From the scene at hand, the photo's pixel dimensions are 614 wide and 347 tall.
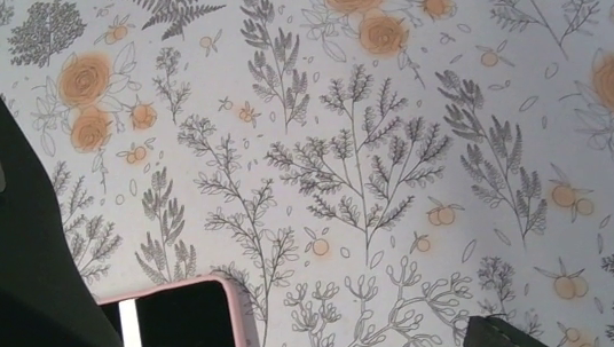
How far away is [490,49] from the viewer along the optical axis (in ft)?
0.984

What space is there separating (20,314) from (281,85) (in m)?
0.259

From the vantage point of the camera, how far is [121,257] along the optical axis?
0.288 metres

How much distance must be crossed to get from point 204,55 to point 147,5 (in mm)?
66

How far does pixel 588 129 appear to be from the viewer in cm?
27.8

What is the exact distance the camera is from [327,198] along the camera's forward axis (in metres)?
0.284

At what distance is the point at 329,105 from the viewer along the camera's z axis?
0.301 metres

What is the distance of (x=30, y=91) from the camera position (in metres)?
0.335

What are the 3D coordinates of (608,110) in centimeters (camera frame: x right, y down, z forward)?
(16.3, -3.4, 28.0)

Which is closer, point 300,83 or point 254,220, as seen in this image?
point 254,220

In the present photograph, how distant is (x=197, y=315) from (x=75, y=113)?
0.548ft

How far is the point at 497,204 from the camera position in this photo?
27.1 cm

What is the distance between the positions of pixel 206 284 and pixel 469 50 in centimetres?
20.5

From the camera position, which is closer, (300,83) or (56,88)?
(300,83)

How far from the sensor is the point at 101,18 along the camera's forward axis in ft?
1.137

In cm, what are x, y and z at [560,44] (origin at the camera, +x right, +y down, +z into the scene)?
(14.5, -7.5, 29.5)

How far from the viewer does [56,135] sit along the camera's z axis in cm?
32.1

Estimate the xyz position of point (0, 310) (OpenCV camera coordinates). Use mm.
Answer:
(-41, 18, 62)

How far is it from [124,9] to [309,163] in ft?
0.603

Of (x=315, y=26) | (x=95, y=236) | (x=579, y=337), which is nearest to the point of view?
(x=579, y=337)

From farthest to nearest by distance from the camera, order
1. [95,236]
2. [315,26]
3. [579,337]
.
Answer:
[315,26], [95,236], [579,337]

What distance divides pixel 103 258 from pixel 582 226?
0.267 meters

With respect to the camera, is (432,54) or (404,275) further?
(432,54)
